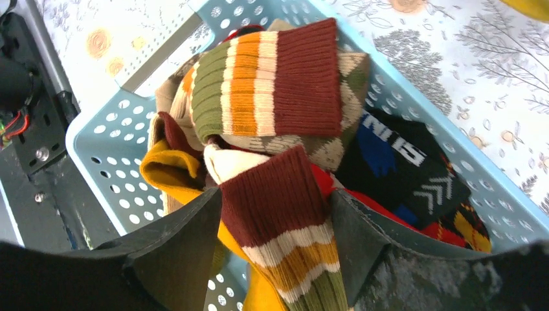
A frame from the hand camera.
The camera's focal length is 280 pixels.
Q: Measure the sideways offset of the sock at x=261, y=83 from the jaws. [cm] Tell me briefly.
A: 0.9 cm to the left, approximately.
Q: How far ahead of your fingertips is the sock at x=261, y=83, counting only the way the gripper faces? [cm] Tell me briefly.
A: Roughly 6.5 cm.
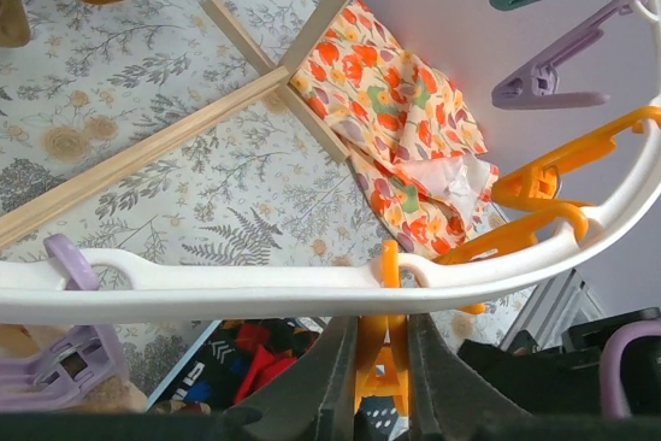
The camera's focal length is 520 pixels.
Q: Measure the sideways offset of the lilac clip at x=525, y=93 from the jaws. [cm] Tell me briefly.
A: 6.3 cm to the right, approximately.
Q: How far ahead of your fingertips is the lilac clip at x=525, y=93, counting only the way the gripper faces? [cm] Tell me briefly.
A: Roughly 12.3 cm.
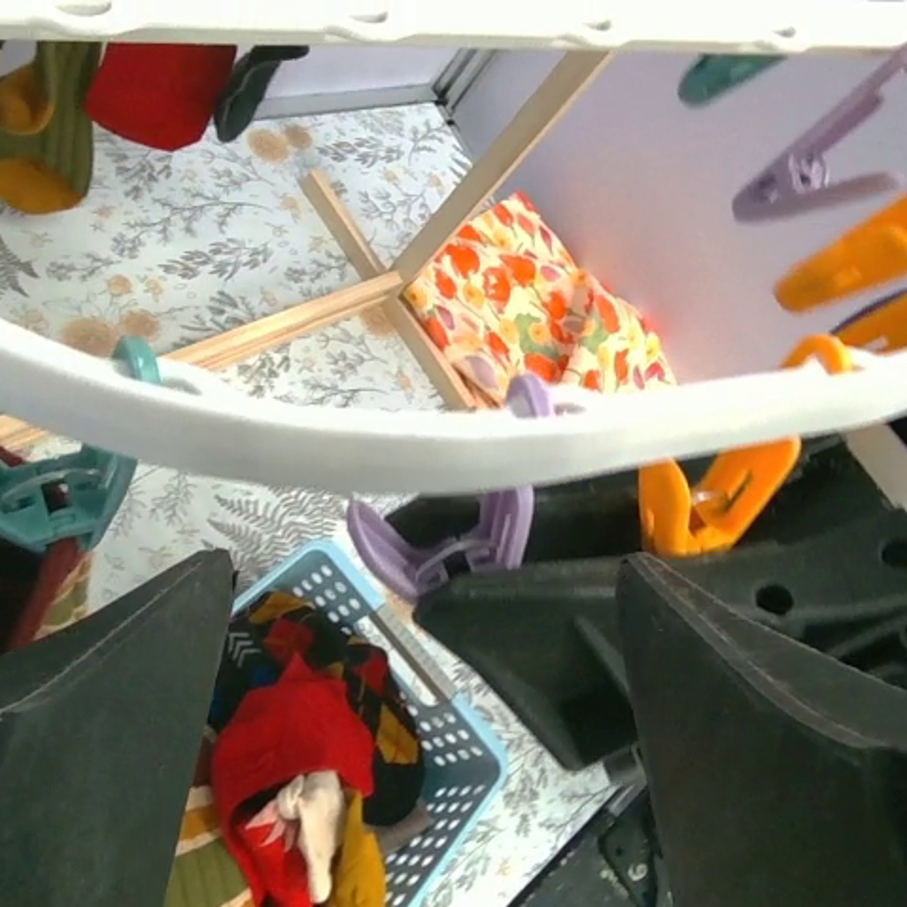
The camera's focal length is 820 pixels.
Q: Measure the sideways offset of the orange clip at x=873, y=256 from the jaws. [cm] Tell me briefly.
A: 12.5 cm to the right, approximately.
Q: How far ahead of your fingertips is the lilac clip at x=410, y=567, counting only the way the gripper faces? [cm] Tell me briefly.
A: Roughly 1.4 cm.
